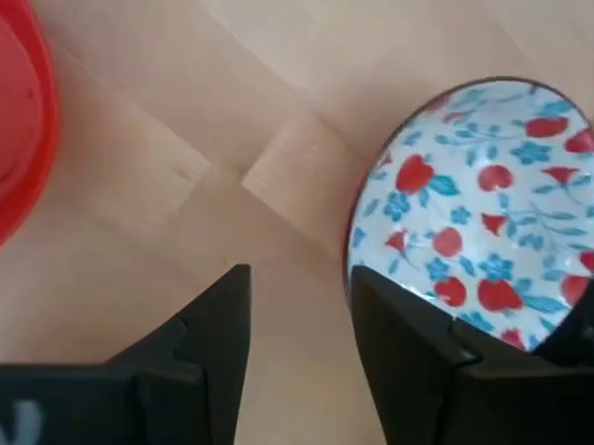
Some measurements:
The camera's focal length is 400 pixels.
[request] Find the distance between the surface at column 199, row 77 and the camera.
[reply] 6.5 inches
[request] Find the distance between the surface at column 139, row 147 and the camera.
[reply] 6.5 inches
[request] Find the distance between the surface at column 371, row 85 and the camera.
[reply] 7.5 inches
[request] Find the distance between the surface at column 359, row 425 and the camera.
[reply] 9.0 inches
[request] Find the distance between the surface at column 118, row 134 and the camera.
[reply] 6.3 inches
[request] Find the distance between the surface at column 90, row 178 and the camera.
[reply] 6.3 inches
